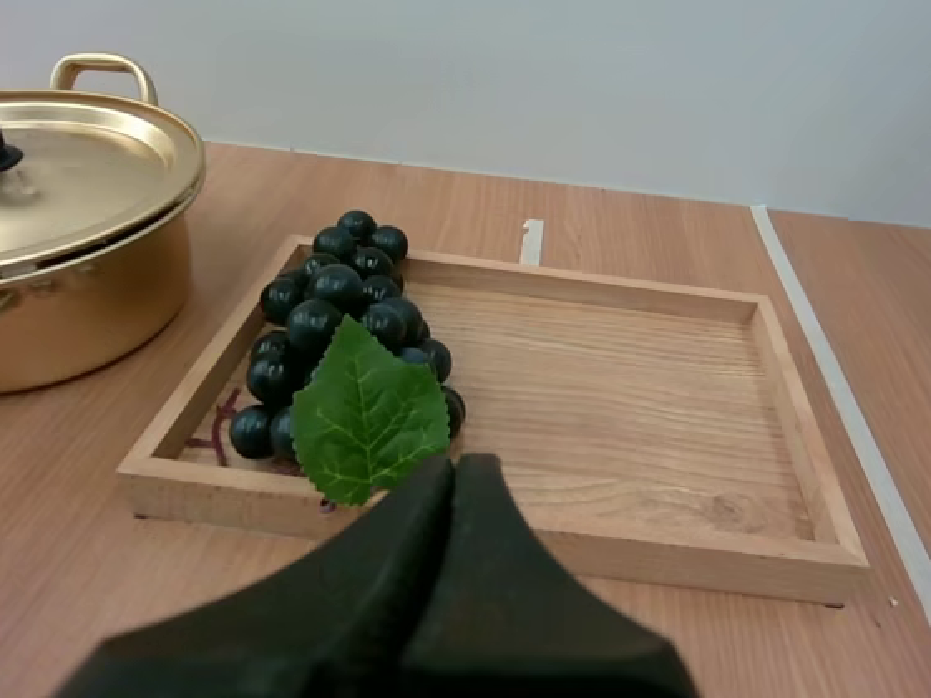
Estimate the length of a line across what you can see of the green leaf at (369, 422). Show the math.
True span: about 5.0 cm
Endpoints: (323, 495), (407, 364)
Apparent span = sqrt((407 - 323)^2 + (495 - 364)^2) = 156 px
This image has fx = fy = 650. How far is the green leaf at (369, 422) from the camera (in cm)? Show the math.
Distance from the camera = focal length * true span / apparent span = 650 * 5.0 / 156 = 20.8 cm
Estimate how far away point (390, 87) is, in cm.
44.4
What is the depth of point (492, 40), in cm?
42.1
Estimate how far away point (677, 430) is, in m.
0.281
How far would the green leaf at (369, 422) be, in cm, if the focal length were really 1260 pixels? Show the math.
Distance from the camera = focal length * true span / apparent span = 1260 * 5.0 / 156 = 40.4 cm
